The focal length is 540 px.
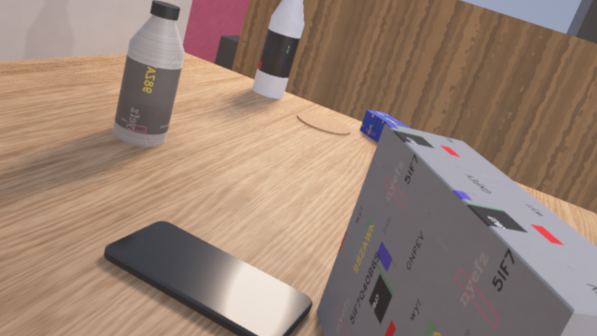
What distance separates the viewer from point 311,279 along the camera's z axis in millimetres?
456

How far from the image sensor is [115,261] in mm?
395

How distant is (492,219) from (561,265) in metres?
0.036

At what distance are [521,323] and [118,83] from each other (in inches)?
27.95

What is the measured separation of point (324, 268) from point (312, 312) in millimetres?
69

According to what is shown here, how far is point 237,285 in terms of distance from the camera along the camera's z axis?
1.327ft

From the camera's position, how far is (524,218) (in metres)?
0.260

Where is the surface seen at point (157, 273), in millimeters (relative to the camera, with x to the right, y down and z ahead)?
(-101, 75, 390)

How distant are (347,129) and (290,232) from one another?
42.5 centimetres

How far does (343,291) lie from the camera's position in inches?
14.67

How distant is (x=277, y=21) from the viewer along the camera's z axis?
0.937m

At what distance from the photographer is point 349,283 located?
0.366m

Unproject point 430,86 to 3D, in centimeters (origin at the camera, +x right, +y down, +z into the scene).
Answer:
(31.1, -19.3, 125.7)

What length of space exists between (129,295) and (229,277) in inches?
2.93

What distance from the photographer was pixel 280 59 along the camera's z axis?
3.135ft

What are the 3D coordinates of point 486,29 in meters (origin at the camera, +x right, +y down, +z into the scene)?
(0.420, -0.309, 1.183)

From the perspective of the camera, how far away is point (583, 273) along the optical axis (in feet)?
0.710

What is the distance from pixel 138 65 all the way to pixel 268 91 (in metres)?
0.416
